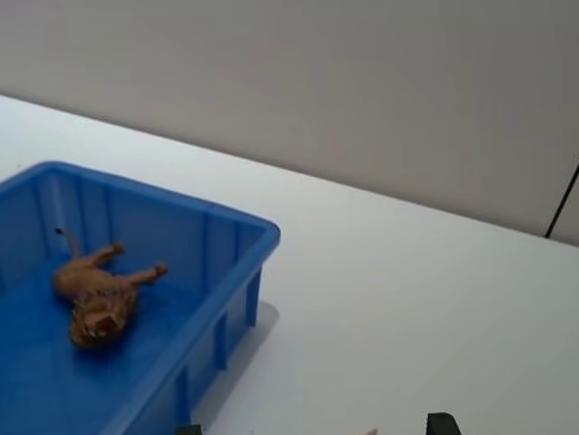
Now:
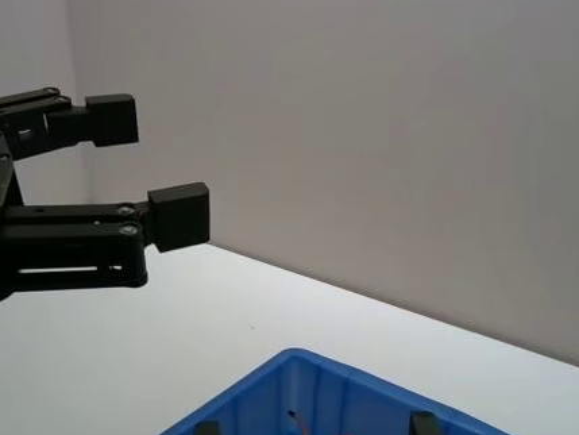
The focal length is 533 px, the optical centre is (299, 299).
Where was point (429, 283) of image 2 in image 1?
[209, 113]
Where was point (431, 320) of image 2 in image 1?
[213, 152]
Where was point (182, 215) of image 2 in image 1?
moved
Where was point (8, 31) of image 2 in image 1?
out of view
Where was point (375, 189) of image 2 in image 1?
[143, 10]
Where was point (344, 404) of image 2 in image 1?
[110, 213]
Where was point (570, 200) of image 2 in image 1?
[327, 17]
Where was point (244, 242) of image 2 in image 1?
[7, 80]
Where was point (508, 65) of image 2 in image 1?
out of view
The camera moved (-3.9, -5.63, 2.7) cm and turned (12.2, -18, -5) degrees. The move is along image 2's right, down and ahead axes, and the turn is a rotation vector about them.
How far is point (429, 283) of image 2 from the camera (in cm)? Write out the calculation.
Match in image 1: (209, 113)
Lens distortion: small
Without the rotation = (209, 113) rotated by (-12.2, 18, 5) degrees = (390, 234)
Parallax in y = 234 - 283 = -49 px
Pixels from centre = 234 - 299 = -65 px
Depth = (focal length * move down - pixels from centre * move ahead) / parallax = (533 * (-5.63) - (-65) * 2.7) / (-49) = (-3000.79 - (-175.5)) / (-49) = -2825.29 / (-49) = 57.7 cm
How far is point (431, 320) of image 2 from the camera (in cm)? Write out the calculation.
Match in image 1: (213, 152)
Lens distortion: small
Without the rotation = (213, 152) rotated by (-12.2, 18, 5) degrees = (390, 270)
Parallax in y = 270 - 320 = -50 px
Pixels from centre = 270 - 299 = -29 px
Depth = (focal length * move down - pixels from centre * move ahead) / parallax = (533 * (-5.63) - (-29) * 2.7) / (-50) = (-3000.79 - (-78.3)) / (-50) = -2922.49 / (-50) = 58.4 cm
